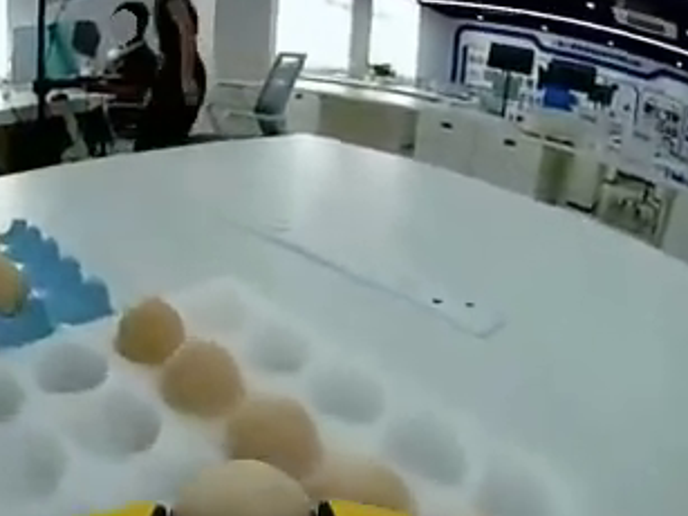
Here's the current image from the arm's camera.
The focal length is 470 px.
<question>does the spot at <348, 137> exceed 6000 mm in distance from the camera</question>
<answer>Nope.</answer>
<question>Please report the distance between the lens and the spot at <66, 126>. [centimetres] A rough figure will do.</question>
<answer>About 197 cm.</answer>
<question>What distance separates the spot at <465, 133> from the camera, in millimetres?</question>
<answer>Looks like 2643 mm.</answer>
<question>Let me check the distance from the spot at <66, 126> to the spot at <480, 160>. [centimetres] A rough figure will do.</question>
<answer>223 cm or so.</answer>
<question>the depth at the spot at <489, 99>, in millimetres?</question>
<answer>5653 mm from the camera.</answer>
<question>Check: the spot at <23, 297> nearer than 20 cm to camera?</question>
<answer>Nope.</answer>
